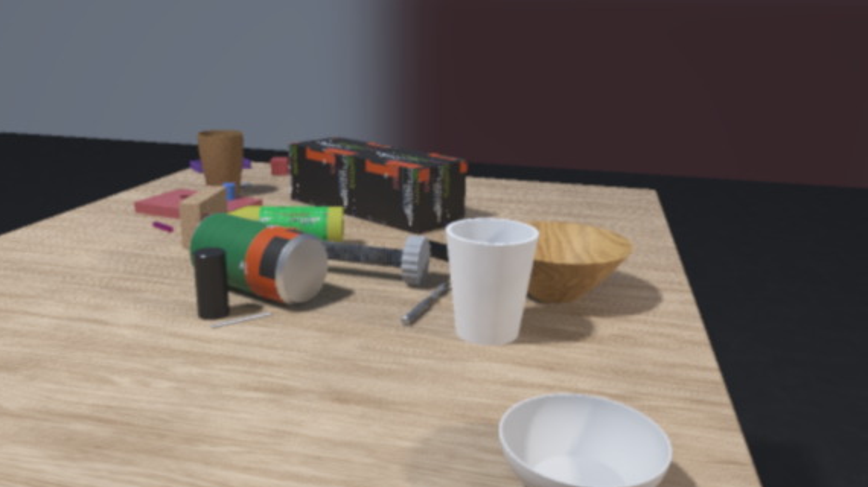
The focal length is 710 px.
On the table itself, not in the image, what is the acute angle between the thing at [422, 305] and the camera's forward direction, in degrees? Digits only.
22
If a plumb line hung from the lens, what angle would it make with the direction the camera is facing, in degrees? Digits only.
73
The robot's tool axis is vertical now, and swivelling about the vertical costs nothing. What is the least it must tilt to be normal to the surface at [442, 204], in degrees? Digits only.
90
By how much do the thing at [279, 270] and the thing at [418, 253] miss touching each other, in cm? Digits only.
2.9
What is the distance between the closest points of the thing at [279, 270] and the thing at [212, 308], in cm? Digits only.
1.7
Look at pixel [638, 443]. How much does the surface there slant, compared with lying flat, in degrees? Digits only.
59
